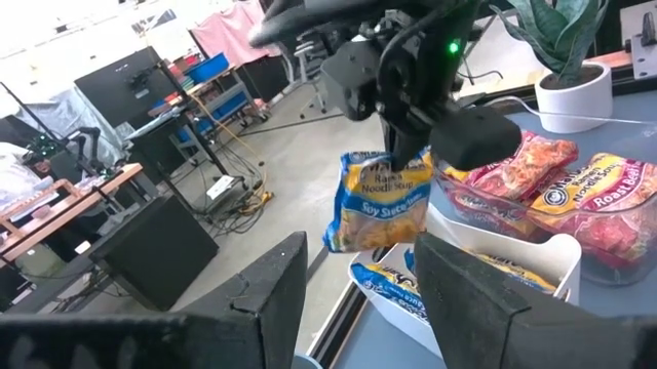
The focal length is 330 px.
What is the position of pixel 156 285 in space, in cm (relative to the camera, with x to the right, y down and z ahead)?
(-116.1, 65.0, 219.2)

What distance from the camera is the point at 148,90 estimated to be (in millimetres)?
2766

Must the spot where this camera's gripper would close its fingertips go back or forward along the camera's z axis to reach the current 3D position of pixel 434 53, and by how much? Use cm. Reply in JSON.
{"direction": "forward", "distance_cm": 12.8}

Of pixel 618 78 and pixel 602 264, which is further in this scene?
pixel 618 78

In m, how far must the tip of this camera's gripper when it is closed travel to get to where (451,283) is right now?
0.035

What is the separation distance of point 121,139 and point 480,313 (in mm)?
3287

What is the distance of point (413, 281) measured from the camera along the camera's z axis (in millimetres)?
309

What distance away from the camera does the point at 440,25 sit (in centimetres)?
22.5

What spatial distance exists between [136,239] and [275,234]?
901mm

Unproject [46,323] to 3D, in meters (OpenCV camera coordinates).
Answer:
(-0.030, 0.014, 0.035)

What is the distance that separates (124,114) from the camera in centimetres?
270.6

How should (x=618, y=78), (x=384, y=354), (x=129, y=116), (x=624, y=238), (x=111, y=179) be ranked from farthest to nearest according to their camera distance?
(x=129, y=116), (x=111, y=179), (x=618, y=78), (x=384, y=354), (x=624, y=238)

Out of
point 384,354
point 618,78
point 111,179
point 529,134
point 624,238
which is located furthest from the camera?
point 111,179

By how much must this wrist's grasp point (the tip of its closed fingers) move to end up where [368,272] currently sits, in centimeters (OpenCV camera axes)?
(2.6, 6.5, 22.0)

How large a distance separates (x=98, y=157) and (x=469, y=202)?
3017mm

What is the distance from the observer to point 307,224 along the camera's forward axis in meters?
2.323

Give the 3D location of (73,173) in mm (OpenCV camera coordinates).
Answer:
(-2040, -111, 2599)

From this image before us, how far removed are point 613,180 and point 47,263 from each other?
130.45 inches

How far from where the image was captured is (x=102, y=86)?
2.563 m

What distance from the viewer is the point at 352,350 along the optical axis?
0.389 metres

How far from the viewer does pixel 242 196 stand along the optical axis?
3.205 m

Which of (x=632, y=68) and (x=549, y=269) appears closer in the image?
(x=549, y=269)

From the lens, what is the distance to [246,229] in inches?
105.50

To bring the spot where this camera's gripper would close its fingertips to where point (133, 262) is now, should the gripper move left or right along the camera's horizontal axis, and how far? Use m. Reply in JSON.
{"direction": "left", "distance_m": 1.266}

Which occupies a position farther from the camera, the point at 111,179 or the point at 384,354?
the point at 111,179

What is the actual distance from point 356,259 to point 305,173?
105.57 inches

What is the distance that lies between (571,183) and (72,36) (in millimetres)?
5460
